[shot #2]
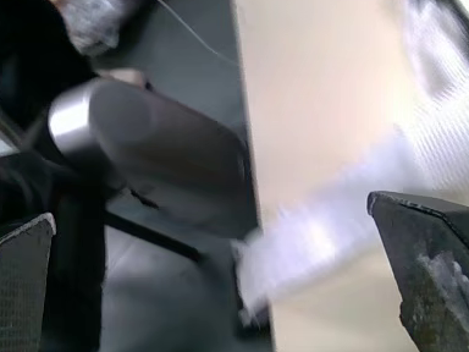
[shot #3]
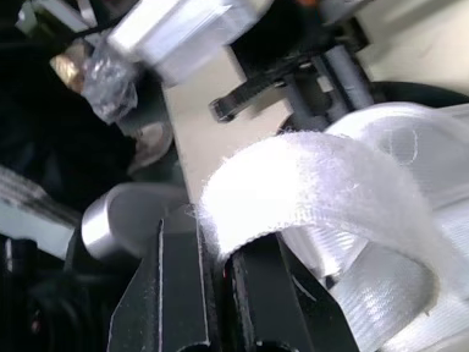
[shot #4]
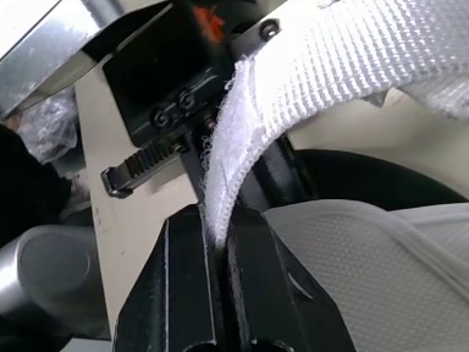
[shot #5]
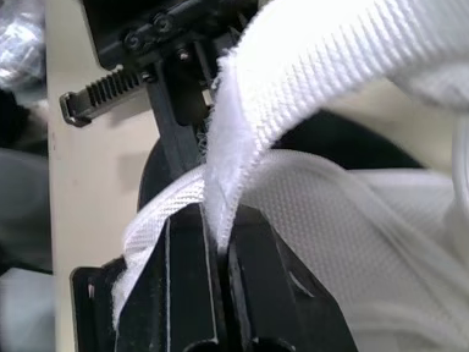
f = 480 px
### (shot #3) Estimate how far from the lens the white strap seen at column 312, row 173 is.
about 7.3 centimeters

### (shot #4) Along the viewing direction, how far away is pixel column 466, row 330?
about 10.4 centimeters

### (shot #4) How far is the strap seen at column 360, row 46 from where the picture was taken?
about 7.5 centimeters

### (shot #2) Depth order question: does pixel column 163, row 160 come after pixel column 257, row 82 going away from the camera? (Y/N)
Y

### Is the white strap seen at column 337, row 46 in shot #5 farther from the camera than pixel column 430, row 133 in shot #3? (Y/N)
N

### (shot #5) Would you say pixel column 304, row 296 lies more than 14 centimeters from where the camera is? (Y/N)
N

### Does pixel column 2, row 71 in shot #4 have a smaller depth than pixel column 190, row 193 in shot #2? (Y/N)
Y

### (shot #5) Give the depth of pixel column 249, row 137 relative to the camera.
about 6.9 centimeters

